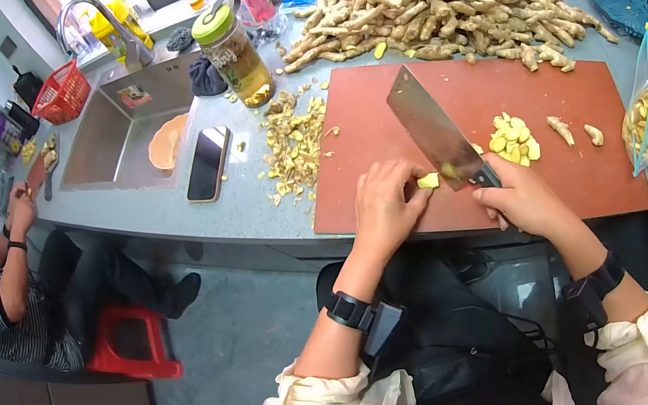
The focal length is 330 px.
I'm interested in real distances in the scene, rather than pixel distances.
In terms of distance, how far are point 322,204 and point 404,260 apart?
0.729ft

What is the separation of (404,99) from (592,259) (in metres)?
0.328

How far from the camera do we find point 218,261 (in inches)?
54.92

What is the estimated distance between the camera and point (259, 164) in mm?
558

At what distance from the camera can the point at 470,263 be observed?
3.418 ft

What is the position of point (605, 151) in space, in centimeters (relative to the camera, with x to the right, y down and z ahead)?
(42.6, -6.4, 35.9)

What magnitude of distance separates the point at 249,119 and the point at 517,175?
474 millimetres

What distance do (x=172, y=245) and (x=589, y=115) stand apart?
1.635 metres

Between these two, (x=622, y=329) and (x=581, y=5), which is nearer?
(x=622, y=329)

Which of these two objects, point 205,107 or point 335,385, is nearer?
point 335,385

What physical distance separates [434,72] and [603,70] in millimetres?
335

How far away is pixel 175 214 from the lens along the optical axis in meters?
0.584

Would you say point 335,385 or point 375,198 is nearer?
point 335,385

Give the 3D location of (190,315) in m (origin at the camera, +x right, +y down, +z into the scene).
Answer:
(-0.652, 0.545, 1.404)

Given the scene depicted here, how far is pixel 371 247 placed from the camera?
15.33 inches

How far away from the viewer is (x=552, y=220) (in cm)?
28.5

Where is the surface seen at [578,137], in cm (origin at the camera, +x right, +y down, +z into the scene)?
(38.5, -8.9, 38.0)

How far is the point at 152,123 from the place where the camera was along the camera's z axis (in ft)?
3.412

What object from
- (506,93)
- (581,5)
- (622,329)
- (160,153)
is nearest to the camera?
(622,329)

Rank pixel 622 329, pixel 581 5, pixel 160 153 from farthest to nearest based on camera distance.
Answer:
pixel 160 153
pixel 581 5
pixel 622 329

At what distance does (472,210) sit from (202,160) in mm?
481

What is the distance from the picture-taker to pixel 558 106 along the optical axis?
41.0 cm

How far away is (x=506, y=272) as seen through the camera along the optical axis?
102.0 centimetres
